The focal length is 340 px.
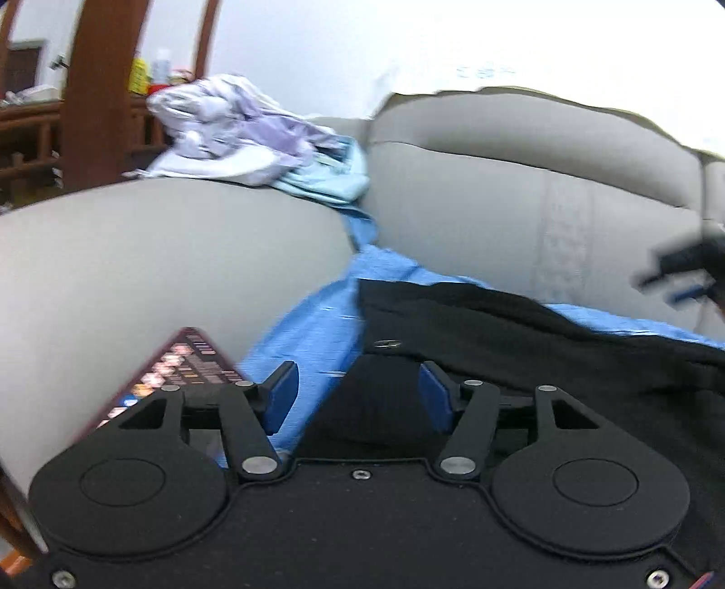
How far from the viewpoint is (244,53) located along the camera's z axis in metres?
0.86

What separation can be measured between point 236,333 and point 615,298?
0.52 metres

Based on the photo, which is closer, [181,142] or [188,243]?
[188,243]

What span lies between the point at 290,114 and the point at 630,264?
0.62 m

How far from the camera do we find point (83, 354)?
0.547 feet

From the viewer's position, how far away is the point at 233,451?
6.5 centimetres

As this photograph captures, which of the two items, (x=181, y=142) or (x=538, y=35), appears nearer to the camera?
(x=181, y=142)

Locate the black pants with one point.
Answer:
[521,345]

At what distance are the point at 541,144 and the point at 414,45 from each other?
1.149 ft

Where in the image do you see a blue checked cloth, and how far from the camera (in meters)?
(313, 335), 0.349 meters

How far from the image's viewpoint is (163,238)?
290 mm

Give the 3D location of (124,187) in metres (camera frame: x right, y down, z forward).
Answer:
(-0.290, -0.125, 0.328)

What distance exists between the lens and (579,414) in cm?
7.6

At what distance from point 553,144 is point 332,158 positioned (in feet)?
1.31

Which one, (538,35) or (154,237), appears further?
(538,35)

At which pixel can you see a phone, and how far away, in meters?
(177, 367), 0.215 meters

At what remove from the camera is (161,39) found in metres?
0.83

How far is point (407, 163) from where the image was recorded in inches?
21.82

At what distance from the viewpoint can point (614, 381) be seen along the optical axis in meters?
0.24

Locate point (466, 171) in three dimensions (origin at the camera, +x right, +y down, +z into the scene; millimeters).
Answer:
(169, -191, 514)
